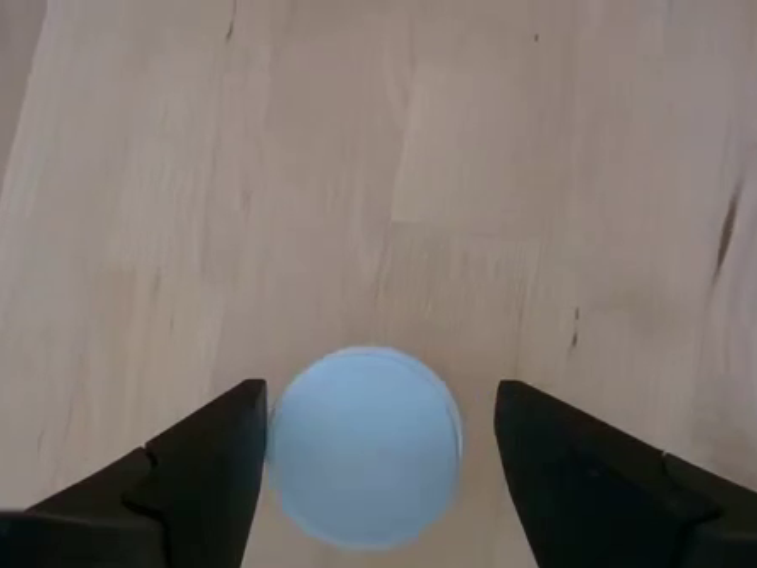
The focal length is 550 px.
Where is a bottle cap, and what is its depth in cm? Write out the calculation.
Position in the image: (364, 446)
Endpoints: (364, 347), (364, 548)
Apparent size = 548 − 347 = 201 px
True size ≈ 3.8 cm
Distance from the camera = focal length × true size / apparent size = 550 × 3.8 / 201 = 10.4 cm
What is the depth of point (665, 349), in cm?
15.7
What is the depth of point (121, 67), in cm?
19.4
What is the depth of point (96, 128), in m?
0.193
